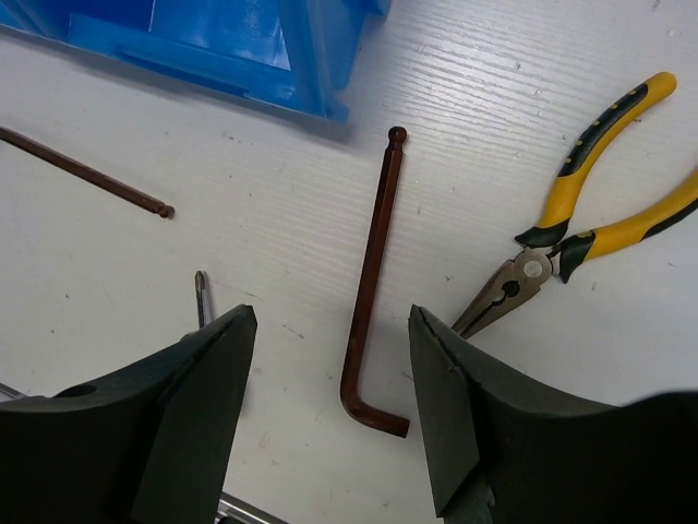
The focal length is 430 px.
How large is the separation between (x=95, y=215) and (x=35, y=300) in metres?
0.09

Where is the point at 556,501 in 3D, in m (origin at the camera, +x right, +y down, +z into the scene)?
(0.026, 0.030, 0.054)

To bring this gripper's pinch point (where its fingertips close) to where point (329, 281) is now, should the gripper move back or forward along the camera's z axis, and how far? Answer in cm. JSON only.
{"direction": "forward", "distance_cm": 11.0}

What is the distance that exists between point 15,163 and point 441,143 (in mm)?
295

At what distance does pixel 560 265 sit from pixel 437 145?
8.9 cm

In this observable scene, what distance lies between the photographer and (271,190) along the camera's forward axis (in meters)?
0.26

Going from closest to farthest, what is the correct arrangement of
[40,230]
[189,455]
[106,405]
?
[106,405], [189,455], [40,230]

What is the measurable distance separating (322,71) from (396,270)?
0.12 metres

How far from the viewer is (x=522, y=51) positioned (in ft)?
0.69

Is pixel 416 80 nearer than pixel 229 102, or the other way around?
pixel 416 80

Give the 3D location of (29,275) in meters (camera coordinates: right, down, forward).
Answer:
(-0.240, 0.005, 0.318)

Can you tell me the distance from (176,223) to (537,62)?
0.23 meters

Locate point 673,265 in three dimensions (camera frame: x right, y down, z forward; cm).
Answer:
(16.2, -0.1, 21.2)

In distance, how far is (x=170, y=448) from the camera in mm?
81

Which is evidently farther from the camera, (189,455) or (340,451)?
(340,451)

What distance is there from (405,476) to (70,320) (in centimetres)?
26.7

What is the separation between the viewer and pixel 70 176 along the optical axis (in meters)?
0.29

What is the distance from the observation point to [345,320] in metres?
0.26

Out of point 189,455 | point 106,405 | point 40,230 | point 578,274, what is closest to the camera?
point 106,405

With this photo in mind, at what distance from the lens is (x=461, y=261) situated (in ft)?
0.78

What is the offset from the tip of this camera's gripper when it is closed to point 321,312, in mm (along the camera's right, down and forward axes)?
(-11, 11, 115)

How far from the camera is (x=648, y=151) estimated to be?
20.4 cm

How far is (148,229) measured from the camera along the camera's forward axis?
28.4cm

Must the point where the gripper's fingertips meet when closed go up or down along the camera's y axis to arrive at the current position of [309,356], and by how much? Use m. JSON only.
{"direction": "down", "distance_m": 0.039}

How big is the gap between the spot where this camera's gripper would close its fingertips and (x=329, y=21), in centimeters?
11.7

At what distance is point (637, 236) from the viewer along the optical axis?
0.20m
